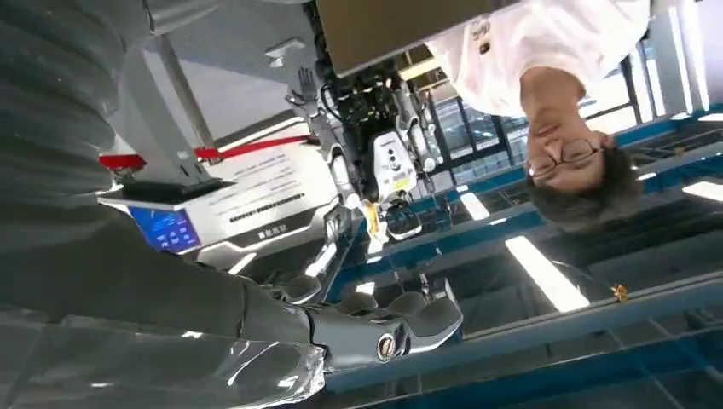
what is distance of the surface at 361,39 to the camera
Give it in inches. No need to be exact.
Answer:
Roughly 12 in
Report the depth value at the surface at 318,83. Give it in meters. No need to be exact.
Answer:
Roughly 2.11 m
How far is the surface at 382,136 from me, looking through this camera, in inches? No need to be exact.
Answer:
Roughly 84 in
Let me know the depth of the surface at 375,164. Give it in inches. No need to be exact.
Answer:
Roughly 83 in
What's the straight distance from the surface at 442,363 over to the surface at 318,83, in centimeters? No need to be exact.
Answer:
Roughly 192 cm
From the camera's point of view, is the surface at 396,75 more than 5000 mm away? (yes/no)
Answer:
No
